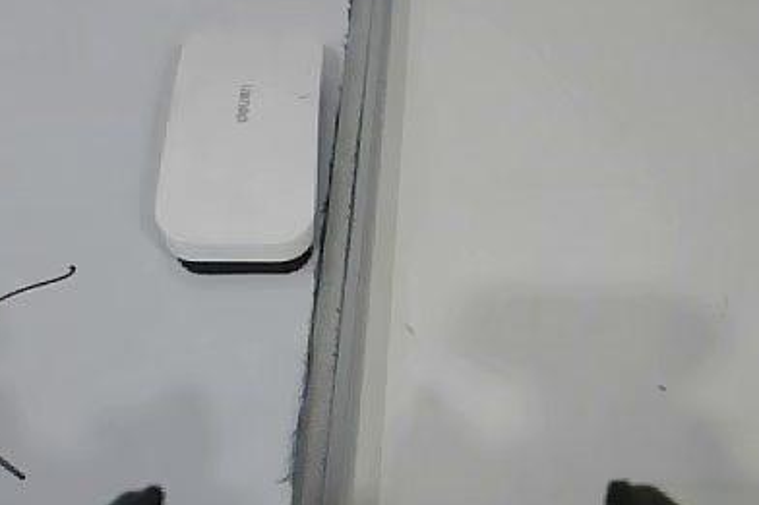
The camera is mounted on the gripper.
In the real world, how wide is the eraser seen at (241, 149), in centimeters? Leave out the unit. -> 6.0
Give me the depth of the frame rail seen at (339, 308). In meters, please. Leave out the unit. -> 0.363
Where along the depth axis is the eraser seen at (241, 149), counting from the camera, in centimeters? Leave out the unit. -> 37.0
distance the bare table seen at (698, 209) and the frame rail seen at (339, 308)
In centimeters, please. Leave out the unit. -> 16.4
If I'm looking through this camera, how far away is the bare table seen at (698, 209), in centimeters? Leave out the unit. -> 40.9
